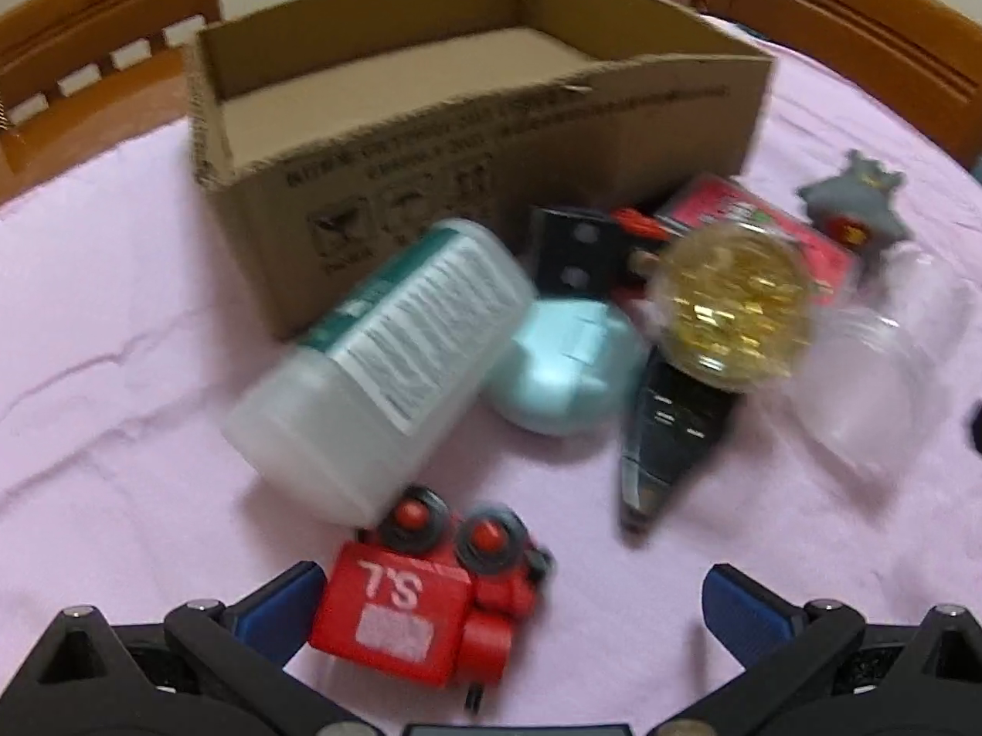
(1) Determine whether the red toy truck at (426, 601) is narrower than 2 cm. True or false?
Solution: False.
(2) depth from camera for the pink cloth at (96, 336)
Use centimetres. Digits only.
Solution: 20.8
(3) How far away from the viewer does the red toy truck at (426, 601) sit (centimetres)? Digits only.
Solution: 13.2
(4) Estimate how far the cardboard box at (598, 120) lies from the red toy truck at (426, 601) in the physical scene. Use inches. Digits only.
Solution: 7.1
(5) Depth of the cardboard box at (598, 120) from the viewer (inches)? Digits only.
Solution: 7.7
